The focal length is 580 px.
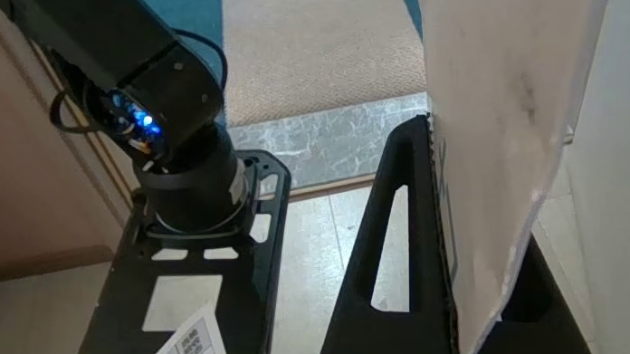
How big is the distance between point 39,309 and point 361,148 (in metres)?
0.717

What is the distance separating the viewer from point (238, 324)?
0.481 metres

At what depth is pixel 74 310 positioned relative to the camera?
3.822ft

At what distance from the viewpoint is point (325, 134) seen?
1.353m

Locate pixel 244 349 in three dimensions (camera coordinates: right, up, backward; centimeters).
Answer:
(-5.4, -13.5, -46.8)

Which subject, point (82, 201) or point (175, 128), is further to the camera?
point (82, 201)

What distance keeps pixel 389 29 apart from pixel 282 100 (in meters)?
0.381

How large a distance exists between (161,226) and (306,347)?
0.572 m

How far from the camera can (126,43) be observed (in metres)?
0.386

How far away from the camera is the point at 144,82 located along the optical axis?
393 mm

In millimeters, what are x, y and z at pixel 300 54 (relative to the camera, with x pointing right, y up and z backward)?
(-34, 327, -1573)

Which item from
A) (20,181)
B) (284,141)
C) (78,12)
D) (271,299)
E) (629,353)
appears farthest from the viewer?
(284,141)

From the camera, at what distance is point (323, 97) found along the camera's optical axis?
1.442 metres

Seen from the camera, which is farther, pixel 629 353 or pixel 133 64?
pixel 629 353

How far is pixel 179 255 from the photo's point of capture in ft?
1.764

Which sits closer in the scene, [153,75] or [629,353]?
[153,75]

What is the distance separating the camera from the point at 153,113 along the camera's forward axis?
400 millimetres

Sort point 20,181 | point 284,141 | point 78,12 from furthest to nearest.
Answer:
point 284,141, point 20,181, point 78,12

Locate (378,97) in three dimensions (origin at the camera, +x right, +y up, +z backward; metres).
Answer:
(0.158, 0.193, -1.412)

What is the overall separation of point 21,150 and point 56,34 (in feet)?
2.129

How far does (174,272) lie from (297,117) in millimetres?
910

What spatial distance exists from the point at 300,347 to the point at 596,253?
543 mm

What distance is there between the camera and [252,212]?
0.548 meters
